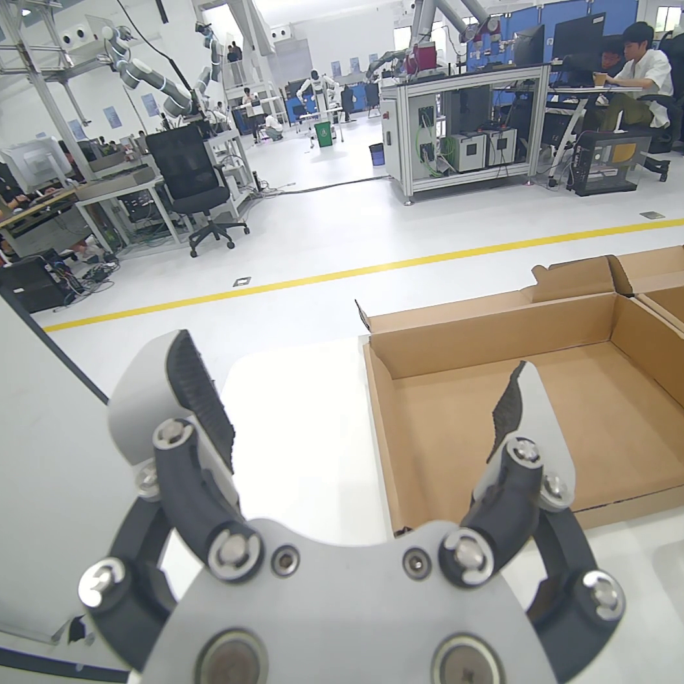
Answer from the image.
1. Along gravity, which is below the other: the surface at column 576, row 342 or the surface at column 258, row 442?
The surface at column 258, row 442 is lower.
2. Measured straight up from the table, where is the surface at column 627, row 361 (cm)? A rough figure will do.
Its height is 2 cm.
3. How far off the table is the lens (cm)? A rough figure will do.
It's 32 cm up.
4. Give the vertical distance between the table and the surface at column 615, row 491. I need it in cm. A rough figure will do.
It's 2 cm up.
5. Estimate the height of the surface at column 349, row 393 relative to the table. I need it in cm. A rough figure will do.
Its height is 0 cm.
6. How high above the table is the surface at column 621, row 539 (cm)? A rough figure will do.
It's 2 cm up.
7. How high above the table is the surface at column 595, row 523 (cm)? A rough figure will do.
It's 2 cm up.
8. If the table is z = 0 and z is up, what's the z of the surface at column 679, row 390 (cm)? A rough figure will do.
Its height is 3 cm.
